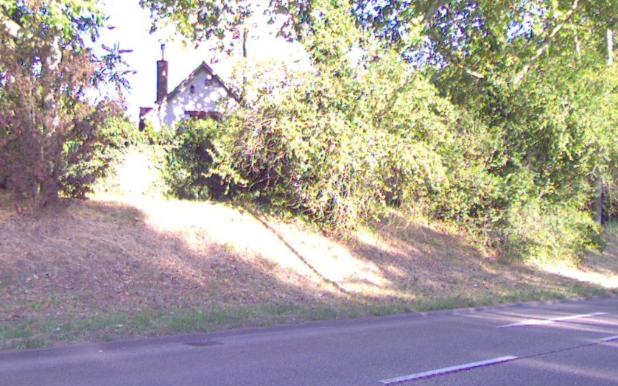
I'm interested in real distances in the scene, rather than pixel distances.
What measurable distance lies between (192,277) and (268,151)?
370 inches

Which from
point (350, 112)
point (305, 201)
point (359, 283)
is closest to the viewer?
point (359, 283)

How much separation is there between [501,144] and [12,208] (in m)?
18.5

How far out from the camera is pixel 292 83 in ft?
63.0

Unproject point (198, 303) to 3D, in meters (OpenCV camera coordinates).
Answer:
(-1.97, 1.89, 12.81)

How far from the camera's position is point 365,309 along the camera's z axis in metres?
14.5

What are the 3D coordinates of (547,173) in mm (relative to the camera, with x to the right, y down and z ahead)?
(8543, -628, 28563)

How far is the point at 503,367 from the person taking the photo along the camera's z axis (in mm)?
9121

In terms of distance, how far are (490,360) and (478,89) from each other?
80.8 ft

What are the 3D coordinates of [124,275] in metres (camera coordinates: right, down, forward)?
(-3.59, 1.55, 13.85)

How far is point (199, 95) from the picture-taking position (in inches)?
1367

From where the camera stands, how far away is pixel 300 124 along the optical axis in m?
19.4

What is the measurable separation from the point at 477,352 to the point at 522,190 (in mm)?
16814

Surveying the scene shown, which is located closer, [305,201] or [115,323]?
[115,323]

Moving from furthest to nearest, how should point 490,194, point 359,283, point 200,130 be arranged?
point 490,194 → point 200,130 → point 359,283

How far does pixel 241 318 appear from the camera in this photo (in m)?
12.0

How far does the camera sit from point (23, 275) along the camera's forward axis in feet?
41.1

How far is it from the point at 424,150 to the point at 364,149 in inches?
63.8

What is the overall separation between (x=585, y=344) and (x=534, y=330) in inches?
64.3

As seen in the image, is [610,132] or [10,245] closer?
[10,245]

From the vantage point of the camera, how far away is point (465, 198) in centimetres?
2695

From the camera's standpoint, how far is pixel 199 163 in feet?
84.3

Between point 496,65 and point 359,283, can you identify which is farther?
point 496,65
